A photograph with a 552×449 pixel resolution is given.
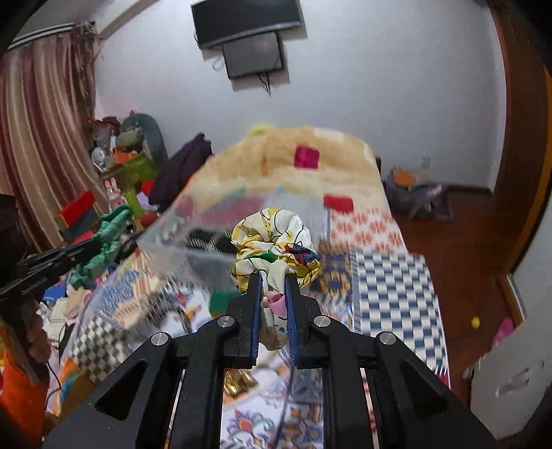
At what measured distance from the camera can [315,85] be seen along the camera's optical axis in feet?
3.899

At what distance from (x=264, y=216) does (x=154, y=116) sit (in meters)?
1.965

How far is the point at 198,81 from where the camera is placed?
1.289 meters

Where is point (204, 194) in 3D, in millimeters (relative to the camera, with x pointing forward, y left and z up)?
(731, 234, 121)

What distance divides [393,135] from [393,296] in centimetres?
148.1

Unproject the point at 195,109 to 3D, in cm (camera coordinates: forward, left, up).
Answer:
(144.3, 59.6, 95.4)

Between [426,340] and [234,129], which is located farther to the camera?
[234,129]

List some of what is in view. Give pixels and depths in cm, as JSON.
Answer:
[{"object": "patchwork cover", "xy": [390, 276], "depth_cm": 27.7}]

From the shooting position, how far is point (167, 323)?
25.3 cm

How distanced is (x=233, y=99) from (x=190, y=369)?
1.663 meters

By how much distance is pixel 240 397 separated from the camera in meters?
0.171

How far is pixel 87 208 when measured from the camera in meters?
0.929

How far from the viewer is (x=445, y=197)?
105.0 centimetres

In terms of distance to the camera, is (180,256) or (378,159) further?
(378,159)

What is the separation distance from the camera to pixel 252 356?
6.2cm

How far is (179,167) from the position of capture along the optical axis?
877 millimetres

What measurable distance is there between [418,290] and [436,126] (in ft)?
5.280

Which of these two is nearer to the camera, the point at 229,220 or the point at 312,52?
the point at 229,220
